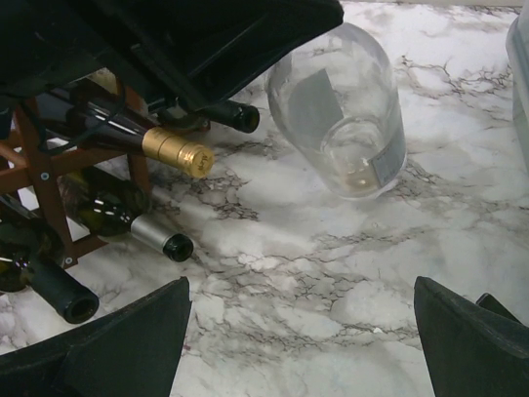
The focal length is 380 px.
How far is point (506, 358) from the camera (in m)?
0.075
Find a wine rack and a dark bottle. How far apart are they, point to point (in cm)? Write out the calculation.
Wine rack: at (37, 170), depth ≈ 37.3 cm
Dark bottle: at (109, 205), depth ≈ 41.4 cm
Offset in the image plane ≈ 6.0 cm
Depth offset = 41.4 - 37.3 = 4.1 cm
Total distance = sqrt(offset in the image plane^2 + depth offset^2) = sqrt(6.0^2 + 4.1^2) = 7.3 cm
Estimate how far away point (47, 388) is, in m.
0.072
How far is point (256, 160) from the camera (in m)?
0.491
